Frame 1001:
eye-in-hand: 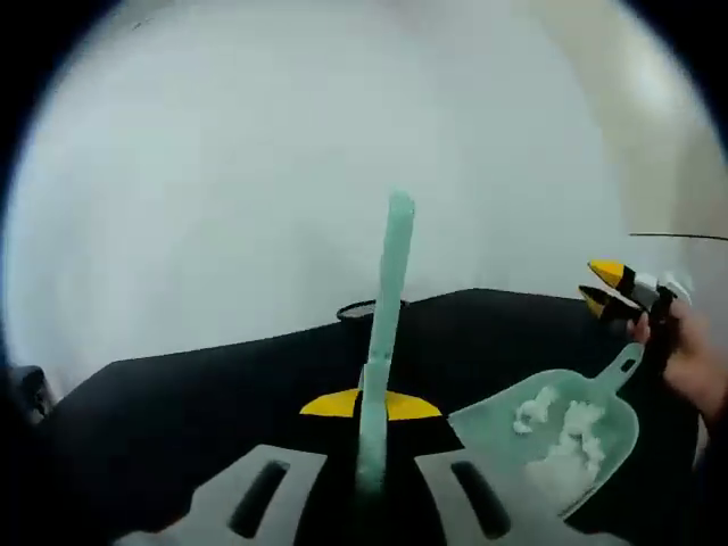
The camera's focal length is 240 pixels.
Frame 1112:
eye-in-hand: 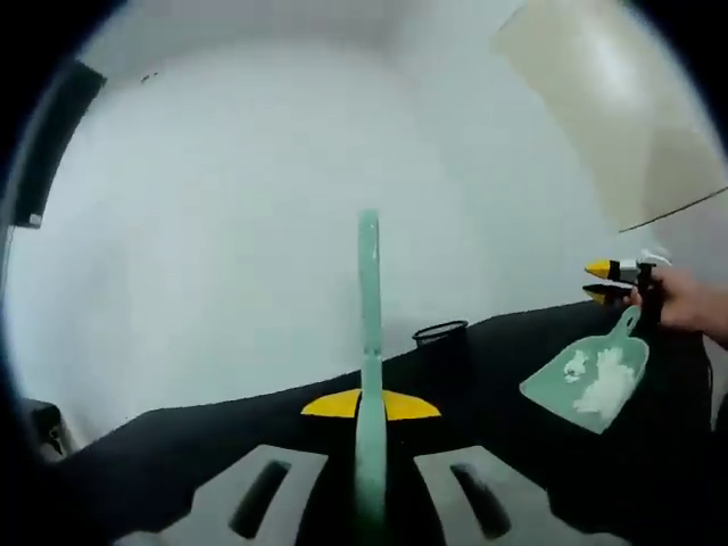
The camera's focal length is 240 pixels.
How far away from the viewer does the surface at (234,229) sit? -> Looking through the camera, the surface at (234,229) is about 576 mm away.
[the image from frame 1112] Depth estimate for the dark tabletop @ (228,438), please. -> Measured from the camera, the dark tabletop @ (228,438) is 274 mm away.
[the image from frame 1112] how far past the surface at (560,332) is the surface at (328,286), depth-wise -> The extra depth of the surface at (328,286) over the surface at (560,332) is 286 mm.
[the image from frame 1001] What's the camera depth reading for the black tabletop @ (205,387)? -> The distance from the camera to the black tabletop @ (205,387) is 292 mm.
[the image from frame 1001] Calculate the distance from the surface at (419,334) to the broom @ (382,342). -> The distance of the surface at (419,334) from the broom @ (382,342) is about 359 mm.
